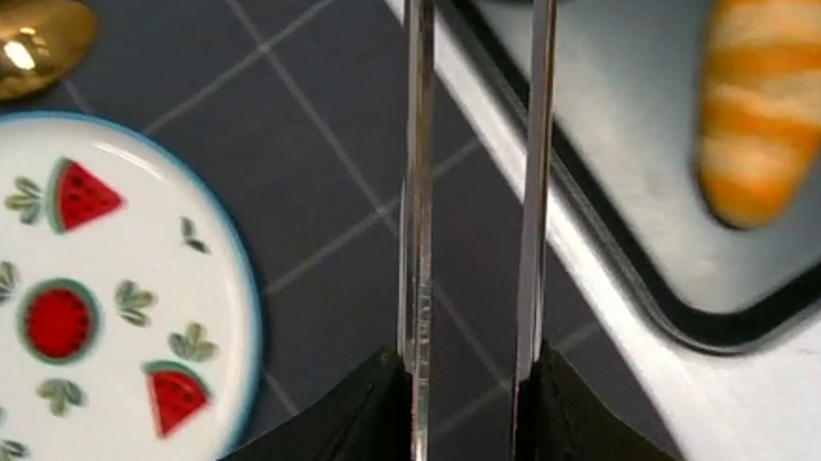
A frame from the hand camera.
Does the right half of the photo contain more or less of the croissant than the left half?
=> more
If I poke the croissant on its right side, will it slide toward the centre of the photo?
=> yes
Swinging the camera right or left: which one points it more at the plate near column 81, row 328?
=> left
